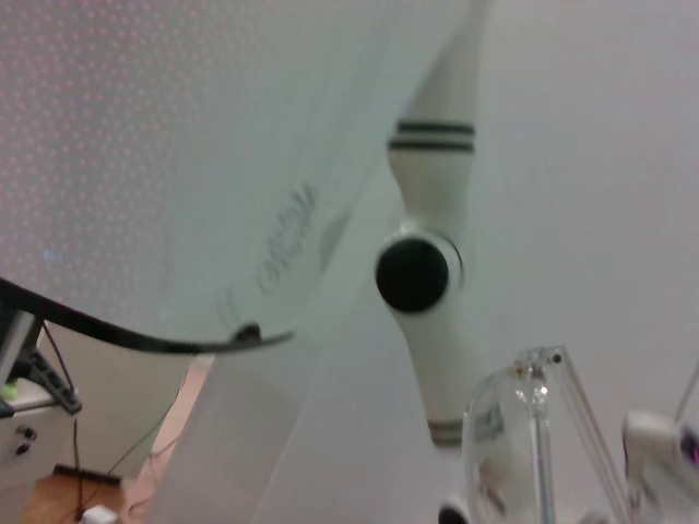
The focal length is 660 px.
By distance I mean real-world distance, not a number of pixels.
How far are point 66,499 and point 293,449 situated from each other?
56.30 inches

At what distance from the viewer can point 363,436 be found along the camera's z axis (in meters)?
0.803

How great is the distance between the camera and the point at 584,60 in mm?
777

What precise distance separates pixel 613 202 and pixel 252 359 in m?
1.071

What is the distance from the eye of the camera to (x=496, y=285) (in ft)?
2.573

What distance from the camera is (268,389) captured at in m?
1.612

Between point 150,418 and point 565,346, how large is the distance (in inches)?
67.22

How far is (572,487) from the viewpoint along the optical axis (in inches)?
29.73

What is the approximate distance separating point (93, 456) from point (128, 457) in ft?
0.358

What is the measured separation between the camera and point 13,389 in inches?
46.46

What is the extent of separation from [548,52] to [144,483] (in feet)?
6.422

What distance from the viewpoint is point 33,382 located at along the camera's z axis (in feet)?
4.054

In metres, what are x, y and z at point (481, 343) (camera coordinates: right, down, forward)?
(0.147, 0.094, 0.784)

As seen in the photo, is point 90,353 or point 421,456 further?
point 90,353

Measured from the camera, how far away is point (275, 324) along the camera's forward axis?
29.7 cm

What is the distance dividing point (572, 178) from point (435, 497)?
1.333ft

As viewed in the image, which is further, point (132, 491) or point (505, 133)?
point (132, 491)

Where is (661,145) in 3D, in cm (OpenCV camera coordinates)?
(34.3, -13.4, 75.4)

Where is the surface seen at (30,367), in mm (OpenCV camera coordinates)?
(-621, 196, 1268)

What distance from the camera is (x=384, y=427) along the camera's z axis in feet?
2.619

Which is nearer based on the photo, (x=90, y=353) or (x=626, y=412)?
(x=626, y=412)
